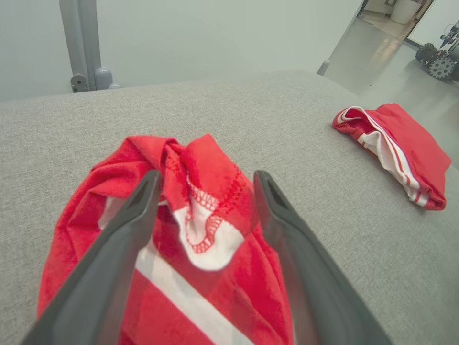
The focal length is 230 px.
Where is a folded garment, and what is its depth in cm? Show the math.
Position in the image: (396, 148)
Edges: (356, 106), (444, 190)
Apparent size = √((444 − 356)² + (190 − 106)²) = 122 px
Physical size ≈ 15.1 cm
Distance from the camera = focal length × physical size / apparent size = 230 × 15.1 / 122 = 28.5 cm
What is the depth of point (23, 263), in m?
0.151
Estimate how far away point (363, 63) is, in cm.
229.0
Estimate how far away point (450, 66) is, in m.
2.156
